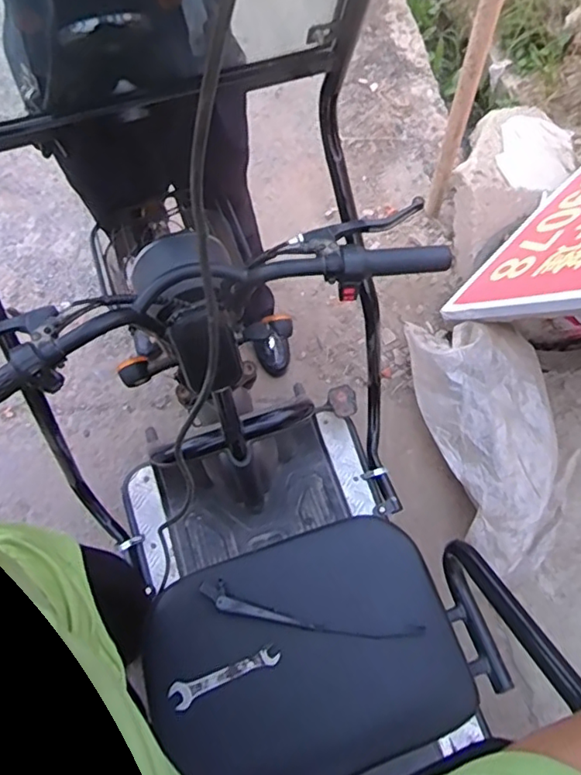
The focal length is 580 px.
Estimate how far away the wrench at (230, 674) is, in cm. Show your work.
Edge pixels: (168, 699), (273, 647)
Real size parallel to the image plane: about 17.2 cm
Size in pixels = sqrt((273 - 168)^2 + (699 - 647)^2) = 117 px
Depth = focal length * real size / size in pixels = 580 * 17.2 / 117 = 85.3 cm
